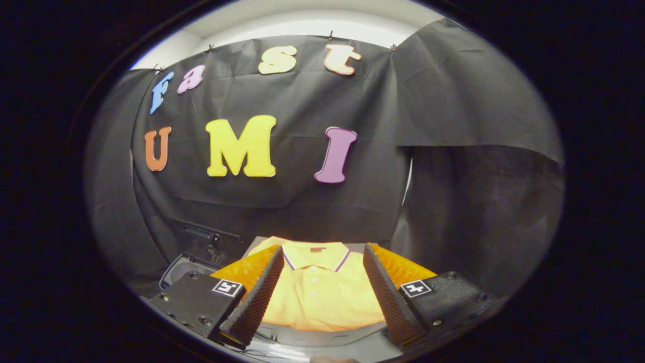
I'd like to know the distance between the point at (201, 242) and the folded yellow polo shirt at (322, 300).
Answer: ~18.4 inches.
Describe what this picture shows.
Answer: A fisheye view shows a two-fingered gripper in front of a yellow polo shirt with a striped collar, with colourful letters spelling "Fast UMI" on a black cloth behind it.
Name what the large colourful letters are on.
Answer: A black cloth backdrop
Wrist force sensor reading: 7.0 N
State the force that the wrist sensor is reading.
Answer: The wrist force sensor reads 7.0 N.
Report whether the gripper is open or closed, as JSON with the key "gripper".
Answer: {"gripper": "open"}
